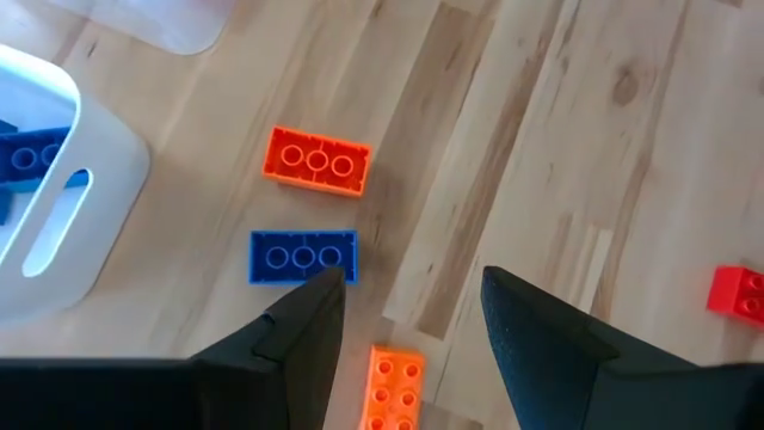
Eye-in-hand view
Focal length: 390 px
How much do the fingers need to go left or right to get in line with the orange block at x=314, y=161, in cm? Answer in JSON. Positive means left. -> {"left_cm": 5.5}
Estimate the left/right move needed to align the gripper with the blue block at x=290, y=255. (in cm) Answer in JSON. Positive means left. -> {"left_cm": 6.8}
Is the white bin at x=49, y=281 positioned to the left or right of the gripper in this frame? Answer in JSON. -> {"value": "left"}
How far forward must the end effector still travel before its fingertips draw even with the orange block at x=314, y=161, in cm? Answer in JSON. -> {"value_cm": 14.9}
distance camera the white bin at x=49, y=281
(in cm) Answer in JSON. -> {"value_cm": 20.4}
